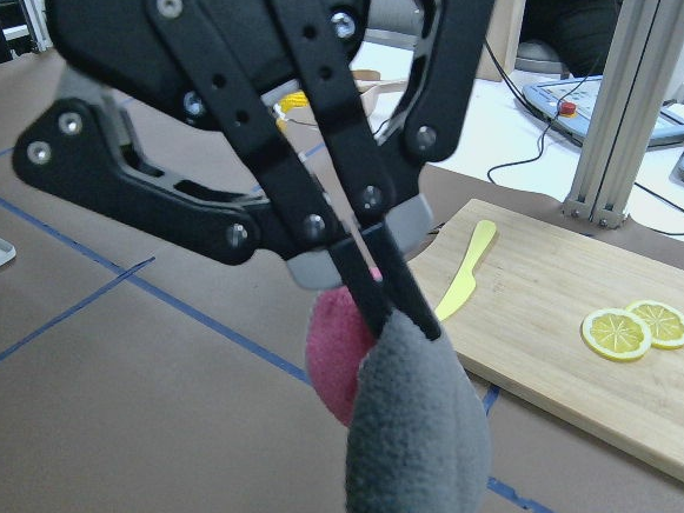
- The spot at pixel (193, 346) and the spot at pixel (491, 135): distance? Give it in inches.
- They're about 30.7 in apart.
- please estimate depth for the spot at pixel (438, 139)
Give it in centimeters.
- Roughly 15.2 cm.
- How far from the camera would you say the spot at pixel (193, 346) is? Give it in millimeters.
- 522 mm from the camera.
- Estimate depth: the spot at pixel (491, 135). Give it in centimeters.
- Roughly 107.7 cm.
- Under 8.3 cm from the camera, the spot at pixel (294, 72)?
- Nope
